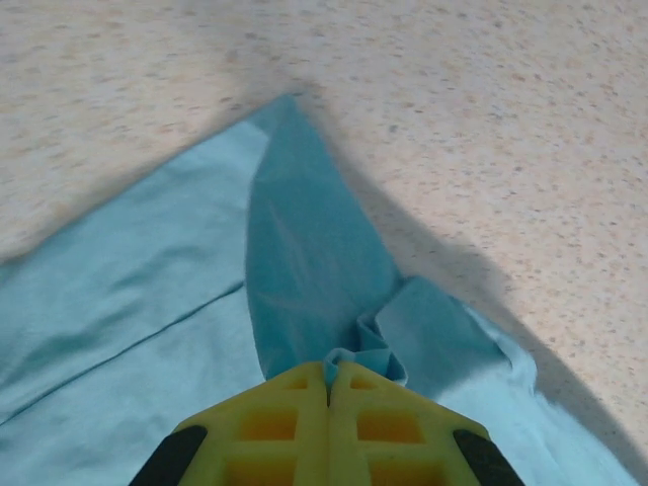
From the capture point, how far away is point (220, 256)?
0.724 feet

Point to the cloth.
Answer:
[304,254]

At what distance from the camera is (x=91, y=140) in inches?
8.10

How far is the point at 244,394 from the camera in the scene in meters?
0.075

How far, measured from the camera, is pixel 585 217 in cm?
28.4

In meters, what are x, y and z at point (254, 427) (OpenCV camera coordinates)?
(-0.013, 0.033, 0.071)

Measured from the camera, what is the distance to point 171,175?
215mm

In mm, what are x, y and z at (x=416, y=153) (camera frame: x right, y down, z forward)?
(59, -56, 250)

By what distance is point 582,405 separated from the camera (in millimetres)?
290

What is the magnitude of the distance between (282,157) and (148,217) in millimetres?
80

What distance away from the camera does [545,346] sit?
280mm

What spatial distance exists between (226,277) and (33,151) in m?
0.117

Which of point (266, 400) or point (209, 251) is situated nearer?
point (266, 400)

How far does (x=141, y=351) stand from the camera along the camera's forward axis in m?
0.214

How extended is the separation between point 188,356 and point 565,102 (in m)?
0.301

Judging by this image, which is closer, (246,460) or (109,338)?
(246,460)

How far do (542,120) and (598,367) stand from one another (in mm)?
187

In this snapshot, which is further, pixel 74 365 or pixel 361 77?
pixel 361 77
